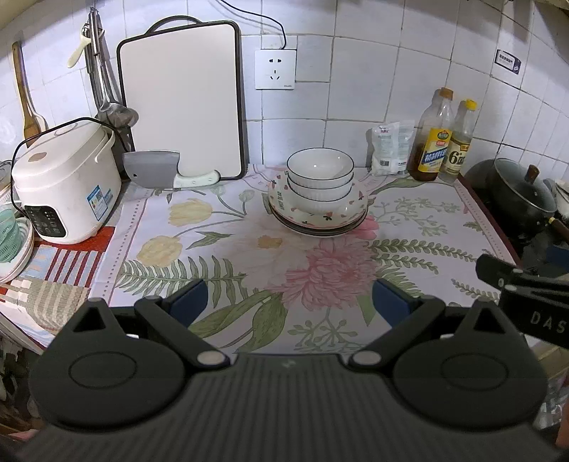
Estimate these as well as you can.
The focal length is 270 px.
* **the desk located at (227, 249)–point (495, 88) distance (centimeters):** 82.2
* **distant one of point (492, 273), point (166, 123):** point (166, 123)
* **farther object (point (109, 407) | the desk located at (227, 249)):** desk located at (227, 249)
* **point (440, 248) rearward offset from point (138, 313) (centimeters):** 40.9
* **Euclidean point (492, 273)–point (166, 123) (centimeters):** 62.5
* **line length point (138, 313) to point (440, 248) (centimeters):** 55.7
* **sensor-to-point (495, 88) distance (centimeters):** 50.3
